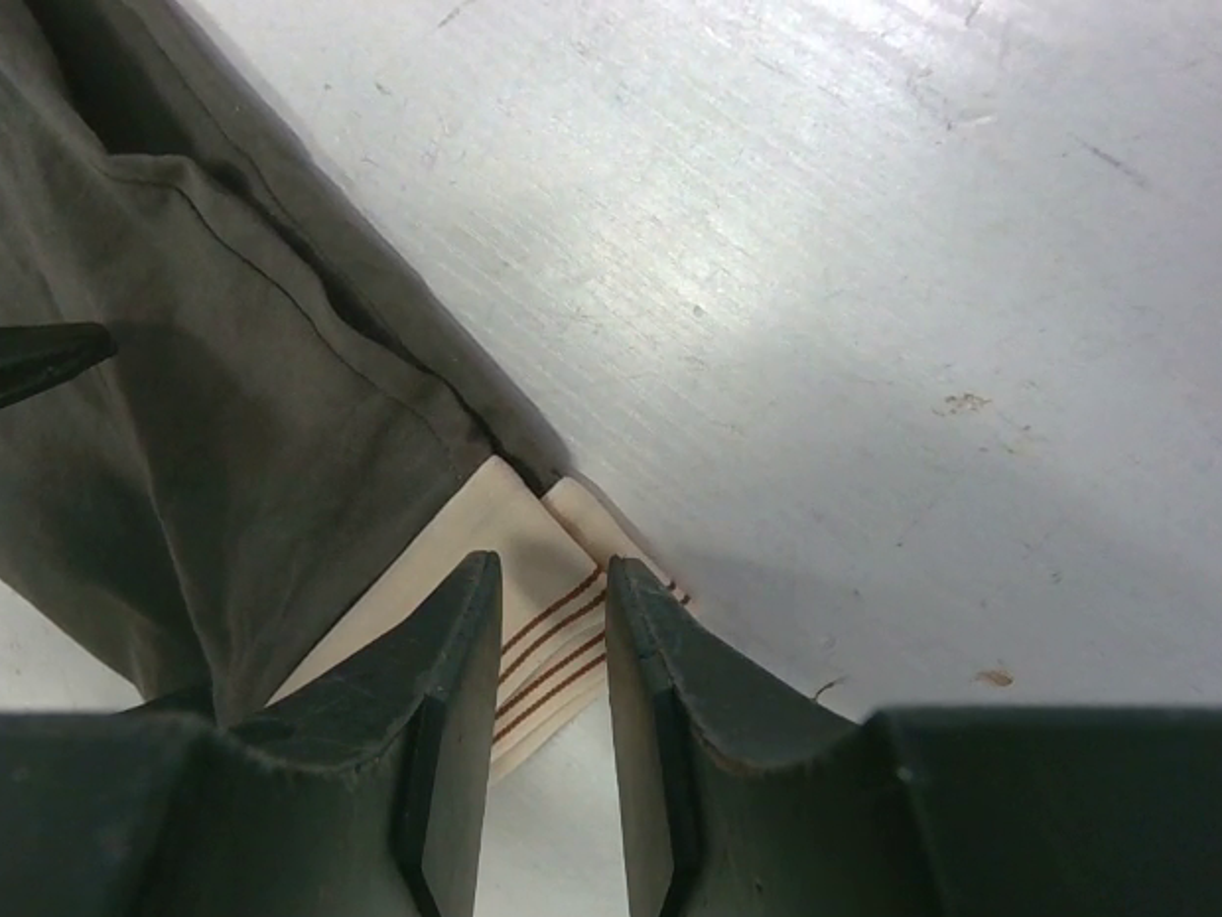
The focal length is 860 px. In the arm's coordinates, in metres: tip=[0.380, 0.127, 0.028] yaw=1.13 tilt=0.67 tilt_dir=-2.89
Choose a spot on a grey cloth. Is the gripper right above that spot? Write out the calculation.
Grey cloth: pixel (54, 178)
Spot straight below the gripper: (572, 555)
Error right in the image ≈ -0.113 m
Error up in the image ≈ 0.065 m
Image right, in the arm's axes = (cos(yaw), sin(yaw)) = (cos(1.13), sin(1.13)) = (0.427, 0.904)
Image up, in the arm's axes = (-sin(yaw), cos(yaw)) = (-0.904, 0.427)
Move = error right * image right + error up * image up = -0.113 * (0.427, 0.904) + 0.065 * (-0.904, 0.427) = (-0.107, -0.074) m
Target = tip + move = (0.380, 0.127) + (-0.107, -0.074) = (0.273, 0.053) m
Distance to move = sqrt((-0.107)^2 + (-0.074)^2) = 0.130 m
Lined up (within 0.02 m)? 0.130 >= 0.02, so no
